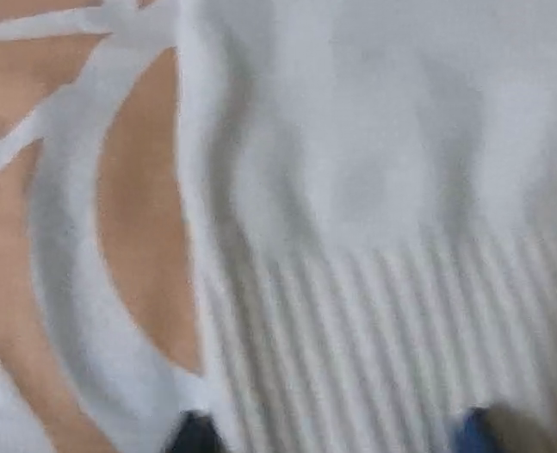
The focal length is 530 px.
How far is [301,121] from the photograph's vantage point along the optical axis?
0.158m

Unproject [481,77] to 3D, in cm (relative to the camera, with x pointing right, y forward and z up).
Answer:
(7.1, 17.3, 5.4)

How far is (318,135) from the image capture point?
15.5 cm

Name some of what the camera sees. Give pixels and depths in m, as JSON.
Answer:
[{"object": "white knit sweater", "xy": [418, 127], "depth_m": 0.161}]

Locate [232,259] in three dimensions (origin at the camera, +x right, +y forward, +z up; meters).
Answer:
(-0.011, 0.131, -0.008)

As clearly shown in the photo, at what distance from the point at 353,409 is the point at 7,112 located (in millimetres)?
150

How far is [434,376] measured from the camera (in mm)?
120

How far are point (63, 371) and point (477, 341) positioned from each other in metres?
0.104

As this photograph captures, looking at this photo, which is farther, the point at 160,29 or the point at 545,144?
the point at 160,29

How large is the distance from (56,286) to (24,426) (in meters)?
0.038

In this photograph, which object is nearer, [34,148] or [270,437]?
[270,437]

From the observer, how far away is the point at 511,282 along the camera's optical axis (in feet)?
0.432

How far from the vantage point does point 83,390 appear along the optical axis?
0.118 metres

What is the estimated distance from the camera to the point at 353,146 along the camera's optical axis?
0.155 metres

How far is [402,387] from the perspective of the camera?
0.120m

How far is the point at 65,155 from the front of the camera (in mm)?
156

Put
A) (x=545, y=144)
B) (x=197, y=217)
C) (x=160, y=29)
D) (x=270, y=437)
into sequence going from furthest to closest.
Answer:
(x=160, y=29), (x=545, y=144), (x=197, y=217), (x=270, y=437)
